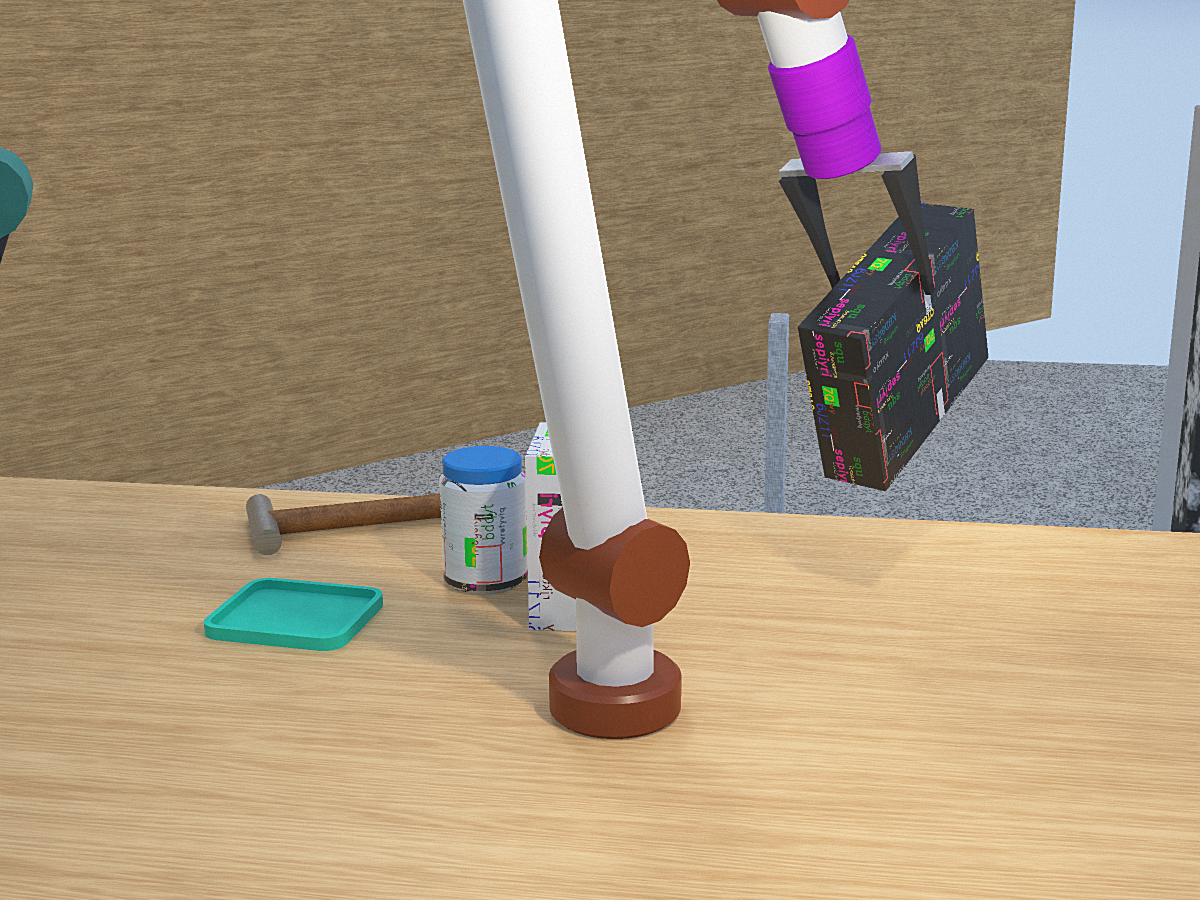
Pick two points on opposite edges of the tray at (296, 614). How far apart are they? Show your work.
True size ~ 13.9 cm
Opposite edges: (218, 607), (368, 621)
Apparent size = sqrt((368 - 218)**2 + (621 - 607)**2) = 151 px
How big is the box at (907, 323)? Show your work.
True size ~ 22.6 cm
Opposite edges: (818, 439), (975, 235)
Apparent size = sqrt((975 - 818)**2 + (439 - 235)**2) = 257 px
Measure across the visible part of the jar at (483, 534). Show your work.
True size ~ 13.6 cm
Opposite edges: (481, 446), (485, 594)
Apparent size = sqrt((485 - 481)**2 + (594 - 446)**2) = 148 px
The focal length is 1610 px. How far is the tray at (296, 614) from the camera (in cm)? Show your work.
Depth = focal length * true size / apparent size = 1610 * 13.9 / 151 = 148.2 cm
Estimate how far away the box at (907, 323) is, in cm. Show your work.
Depth = focal length * true size / apparent size = 1610 * 22.6 / 257 = 141.6 cm
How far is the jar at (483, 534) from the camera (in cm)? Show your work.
Depth = focal length * true size / apparent size = 1610 * 13.6 / 148 = 147.9 cm
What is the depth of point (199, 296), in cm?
436.3
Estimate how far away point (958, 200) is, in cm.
605.1
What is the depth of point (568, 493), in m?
1.172
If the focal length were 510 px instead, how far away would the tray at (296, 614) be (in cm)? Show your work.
Depth = focal length * true size / apparent size = 510 * 13.9 / 151 = 46.9 cm
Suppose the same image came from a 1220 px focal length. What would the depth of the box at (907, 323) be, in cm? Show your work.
Depth = focal length * true size / apparent size = 1220 * 22.6 / 257 = 107.3 cm
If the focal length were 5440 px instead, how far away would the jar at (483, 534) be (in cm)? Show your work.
Depth = focal length * true size / apparent size = 5440 * 13.6 / 148 = 499.9 cm
